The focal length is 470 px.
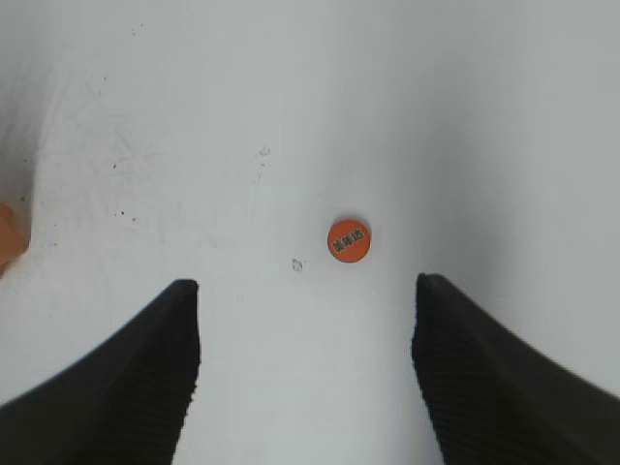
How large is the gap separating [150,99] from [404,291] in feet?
0.736

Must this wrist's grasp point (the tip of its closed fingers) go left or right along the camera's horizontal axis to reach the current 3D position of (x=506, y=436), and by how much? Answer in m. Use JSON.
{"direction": "right", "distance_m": 0.030}

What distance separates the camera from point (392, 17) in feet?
1.081

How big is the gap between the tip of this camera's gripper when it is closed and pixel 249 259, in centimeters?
21.1

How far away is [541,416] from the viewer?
0.065m

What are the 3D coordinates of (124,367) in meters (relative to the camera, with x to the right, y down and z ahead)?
(-0.031, 0.025, 0.079)

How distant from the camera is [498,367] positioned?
78 mm

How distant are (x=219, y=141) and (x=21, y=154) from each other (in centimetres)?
14.8

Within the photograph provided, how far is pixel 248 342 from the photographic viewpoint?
0.324 metres

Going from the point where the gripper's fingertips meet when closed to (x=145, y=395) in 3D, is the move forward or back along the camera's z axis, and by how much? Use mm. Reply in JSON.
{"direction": "back", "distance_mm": 36}

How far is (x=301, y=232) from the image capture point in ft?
1.068

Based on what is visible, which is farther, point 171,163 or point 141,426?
point 171,163

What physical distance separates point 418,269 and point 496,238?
54mm

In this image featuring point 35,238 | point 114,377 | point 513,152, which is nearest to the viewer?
point 114,377

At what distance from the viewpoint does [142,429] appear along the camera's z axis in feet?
0.274

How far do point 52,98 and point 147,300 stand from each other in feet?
0.542

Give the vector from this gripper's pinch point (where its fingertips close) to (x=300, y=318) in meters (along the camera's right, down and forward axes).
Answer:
(-0.007, 0.044, 0.200)

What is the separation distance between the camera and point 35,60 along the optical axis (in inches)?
14.03

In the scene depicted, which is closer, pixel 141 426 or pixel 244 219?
pixel 141 426

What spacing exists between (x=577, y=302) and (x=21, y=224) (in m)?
0.384

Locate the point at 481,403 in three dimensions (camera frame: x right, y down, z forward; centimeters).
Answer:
(2.8, 3.2, 8.0)

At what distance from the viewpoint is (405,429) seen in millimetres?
309

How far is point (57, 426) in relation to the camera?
6.3 cm

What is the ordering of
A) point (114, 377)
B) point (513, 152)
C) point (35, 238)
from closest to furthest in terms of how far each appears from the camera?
point (114, 377) → point (513, 152) → point (35, 238)

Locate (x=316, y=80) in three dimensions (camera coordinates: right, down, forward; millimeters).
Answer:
(3, -94, 332)

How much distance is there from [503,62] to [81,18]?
30.3 centimetres

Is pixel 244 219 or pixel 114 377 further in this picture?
pixel 244 219
